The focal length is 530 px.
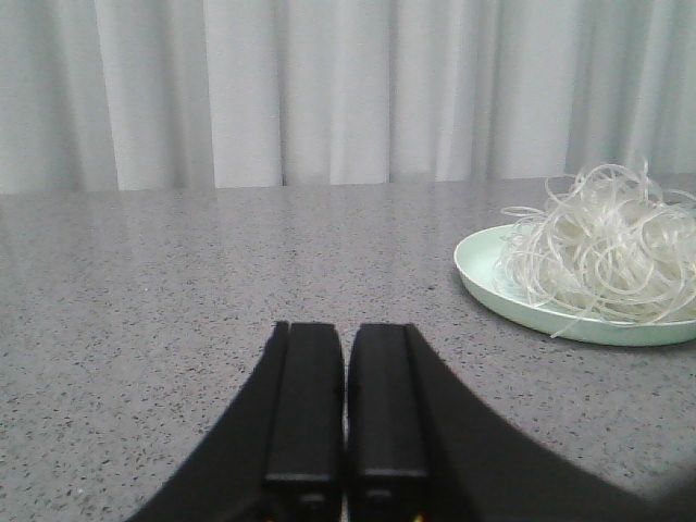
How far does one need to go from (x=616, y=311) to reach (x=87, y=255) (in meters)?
0.429

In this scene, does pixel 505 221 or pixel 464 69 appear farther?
pixel 464 69

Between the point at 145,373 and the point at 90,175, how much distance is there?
52.6 centimetres

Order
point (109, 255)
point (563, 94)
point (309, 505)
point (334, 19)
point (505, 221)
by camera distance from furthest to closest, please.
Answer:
point (563, 94), point (334, 19), point (505, 221), point (109, 255), point (309, 505)

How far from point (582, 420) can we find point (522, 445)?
0.687 ft

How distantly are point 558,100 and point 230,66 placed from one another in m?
0.431

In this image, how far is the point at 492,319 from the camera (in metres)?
0.349

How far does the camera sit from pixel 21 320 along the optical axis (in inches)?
14.46

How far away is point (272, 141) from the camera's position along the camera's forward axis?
715 mm

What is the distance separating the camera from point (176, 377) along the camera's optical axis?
29.5 cm

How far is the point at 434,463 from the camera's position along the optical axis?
7.5 cm

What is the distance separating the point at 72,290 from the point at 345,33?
0.436m

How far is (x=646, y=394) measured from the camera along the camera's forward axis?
271 millimetres

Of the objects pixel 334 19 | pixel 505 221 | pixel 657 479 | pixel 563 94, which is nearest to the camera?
pixel 657 479

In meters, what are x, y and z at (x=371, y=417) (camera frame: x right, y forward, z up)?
(0.004, 0.086, -0.029)

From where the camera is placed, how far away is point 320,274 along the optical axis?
1.405ft

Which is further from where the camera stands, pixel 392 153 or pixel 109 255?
pixel 392 153

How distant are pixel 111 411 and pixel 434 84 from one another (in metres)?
0.575

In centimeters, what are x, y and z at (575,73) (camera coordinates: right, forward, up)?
(29.8, 70.6, 21.5)

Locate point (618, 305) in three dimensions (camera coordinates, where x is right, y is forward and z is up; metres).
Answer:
(0.154, 0.308, -0.039)

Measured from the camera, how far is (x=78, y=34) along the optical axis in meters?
0.673

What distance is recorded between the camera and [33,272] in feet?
1.474
